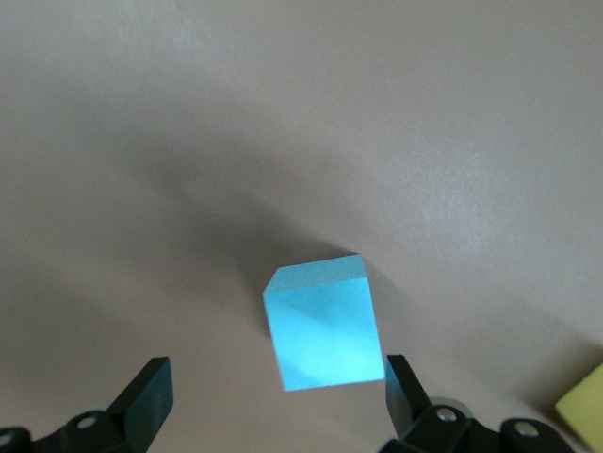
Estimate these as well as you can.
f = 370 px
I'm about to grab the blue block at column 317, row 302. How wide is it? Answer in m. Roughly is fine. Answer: 0.06 metres or so.
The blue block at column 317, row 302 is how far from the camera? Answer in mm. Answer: 201 millimetres or so.
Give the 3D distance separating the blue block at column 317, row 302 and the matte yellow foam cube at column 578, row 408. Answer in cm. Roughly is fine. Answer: approx 20 centimetres
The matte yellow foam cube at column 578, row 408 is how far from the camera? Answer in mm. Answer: Roughly 244 millimetres from the viewpoint.
